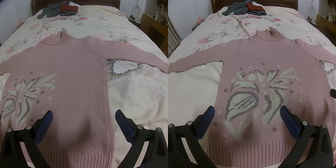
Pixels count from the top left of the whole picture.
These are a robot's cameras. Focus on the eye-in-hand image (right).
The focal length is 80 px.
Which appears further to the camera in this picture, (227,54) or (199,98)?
(227,54)

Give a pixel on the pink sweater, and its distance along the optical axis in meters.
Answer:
(273,77), 0.247 meters

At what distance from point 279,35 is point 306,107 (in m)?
0.394

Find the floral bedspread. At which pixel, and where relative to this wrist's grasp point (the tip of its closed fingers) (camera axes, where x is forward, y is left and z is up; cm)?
(182,97), offset (8.4, 25.7, -1.3)

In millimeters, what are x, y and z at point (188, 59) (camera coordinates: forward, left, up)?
(331, 365, 146)

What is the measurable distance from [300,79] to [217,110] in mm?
276

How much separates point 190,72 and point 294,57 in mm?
468

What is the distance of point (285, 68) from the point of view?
268 mm

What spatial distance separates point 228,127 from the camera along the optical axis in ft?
0.555

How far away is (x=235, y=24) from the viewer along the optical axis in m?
0.545

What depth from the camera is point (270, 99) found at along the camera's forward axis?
206mm

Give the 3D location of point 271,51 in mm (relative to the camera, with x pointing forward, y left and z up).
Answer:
(326, -87, 143)

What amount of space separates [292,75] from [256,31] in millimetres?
380

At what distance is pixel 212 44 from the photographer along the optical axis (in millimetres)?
391

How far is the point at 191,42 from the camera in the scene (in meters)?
0.454

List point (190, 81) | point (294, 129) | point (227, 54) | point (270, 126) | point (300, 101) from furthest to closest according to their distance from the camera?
point (227, 54)
point (190, 81)
point (300, 101)
point (270, 126)
point (294, 129)

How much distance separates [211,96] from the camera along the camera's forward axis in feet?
0.720

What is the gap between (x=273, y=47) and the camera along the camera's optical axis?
0.343 metres

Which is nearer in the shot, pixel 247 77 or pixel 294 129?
pixel 294 129
